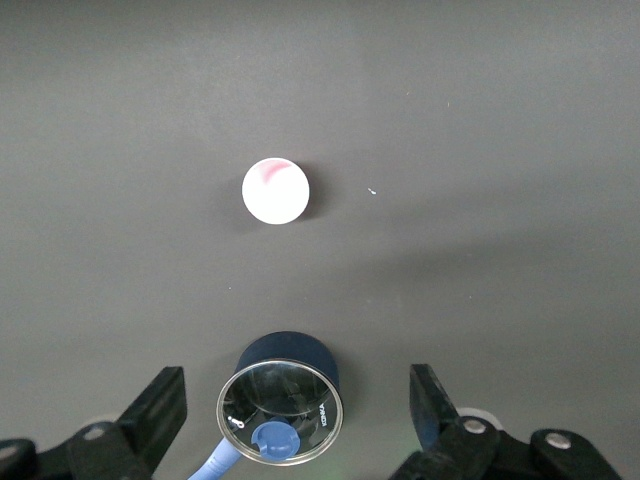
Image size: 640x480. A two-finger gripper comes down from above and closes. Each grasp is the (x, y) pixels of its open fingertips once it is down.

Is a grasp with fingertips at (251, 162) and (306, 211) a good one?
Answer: Yes

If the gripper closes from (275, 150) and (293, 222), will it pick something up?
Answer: Yes

